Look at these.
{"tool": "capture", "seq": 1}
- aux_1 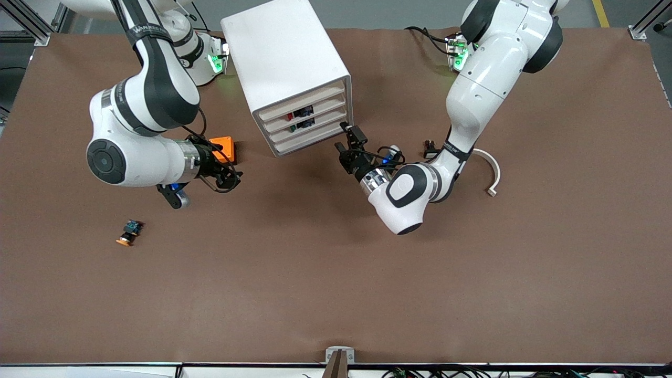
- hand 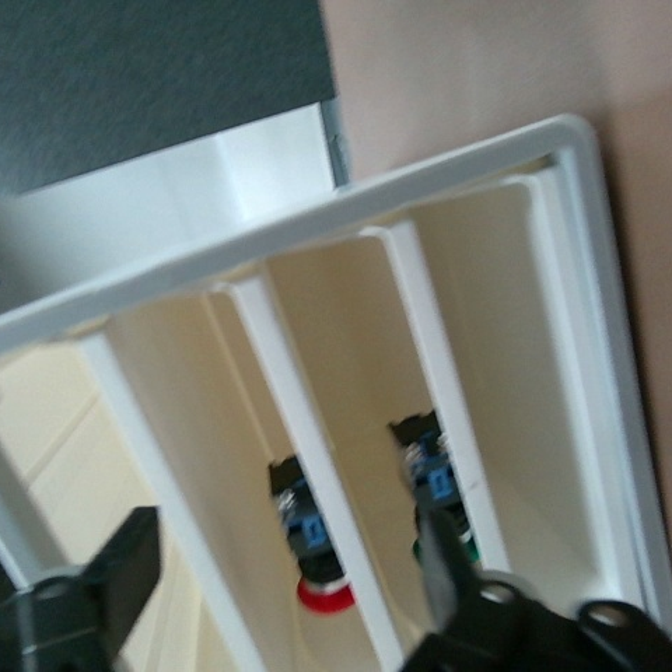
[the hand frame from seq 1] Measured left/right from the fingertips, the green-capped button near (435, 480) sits seven centimetres right.
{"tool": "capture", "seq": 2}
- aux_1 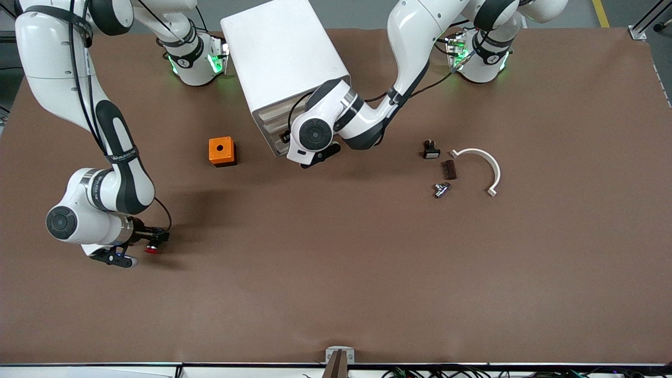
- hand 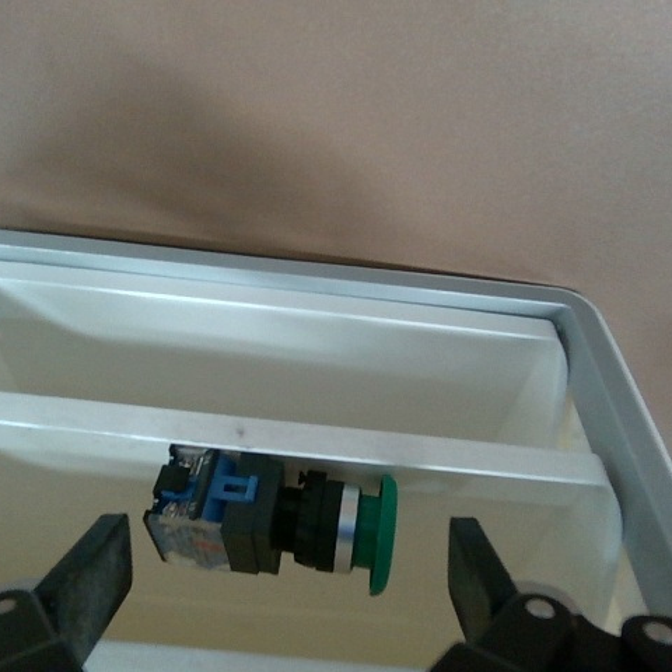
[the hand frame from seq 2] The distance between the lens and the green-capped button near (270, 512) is seventeen centimetres.
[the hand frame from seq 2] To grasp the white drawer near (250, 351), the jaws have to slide left.
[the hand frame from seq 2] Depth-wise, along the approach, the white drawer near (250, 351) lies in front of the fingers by nine centimetres.
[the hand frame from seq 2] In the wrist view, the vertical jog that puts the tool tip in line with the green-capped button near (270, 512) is one centimetre up.
